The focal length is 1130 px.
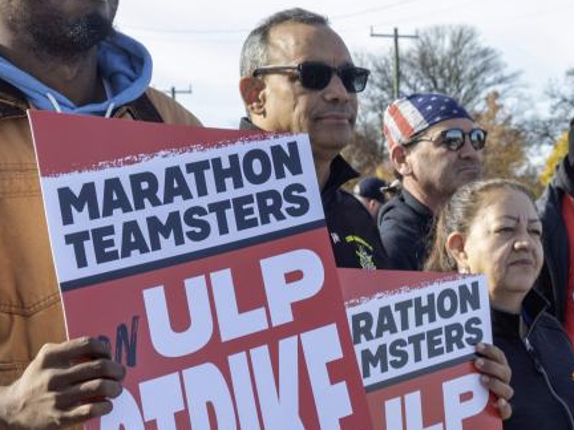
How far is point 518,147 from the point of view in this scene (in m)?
48.2

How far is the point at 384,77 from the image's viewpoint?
4813 centimetres

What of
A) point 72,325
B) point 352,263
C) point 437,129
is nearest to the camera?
point 72,325

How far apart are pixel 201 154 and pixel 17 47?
464 millimetres

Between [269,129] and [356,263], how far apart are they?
54cm

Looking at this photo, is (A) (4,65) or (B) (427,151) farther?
(B) (427,151)

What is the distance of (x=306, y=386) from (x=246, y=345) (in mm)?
133

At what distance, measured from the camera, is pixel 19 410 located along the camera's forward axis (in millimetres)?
1863

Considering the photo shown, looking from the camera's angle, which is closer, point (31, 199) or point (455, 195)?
point (31, 199)

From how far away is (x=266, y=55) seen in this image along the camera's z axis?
3559 mm

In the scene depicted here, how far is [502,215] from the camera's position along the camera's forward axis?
11.1ft

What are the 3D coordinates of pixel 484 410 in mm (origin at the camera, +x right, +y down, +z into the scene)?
(503, 505, 2867)

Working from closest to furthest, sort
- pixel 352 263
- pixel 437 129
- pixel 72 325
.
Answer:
pixel 72 325 → pixel 352 263 → pixel 437 129

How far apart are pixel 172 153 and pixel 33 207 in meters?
0.27

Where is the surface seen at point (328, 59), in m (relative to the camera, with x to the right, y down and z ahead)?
(0.13, -0.48, 3.49)

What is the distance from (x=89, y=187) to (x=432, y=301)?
1171 mm

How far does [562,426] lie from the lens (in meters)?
3.09

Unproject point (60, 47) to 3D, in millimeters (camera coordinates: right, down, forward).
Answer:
(-431, -326, 2298)

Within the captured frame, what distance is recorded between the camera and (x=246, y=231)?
6.91 ft

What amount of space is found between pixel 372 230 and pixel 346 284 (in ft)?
2.34

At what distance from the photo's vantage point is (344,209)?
3535 millimetres

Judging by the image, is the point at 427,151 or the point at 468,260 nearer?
the point at 468,260

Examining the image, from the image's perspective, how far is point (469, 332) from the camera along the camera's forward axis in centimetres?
291
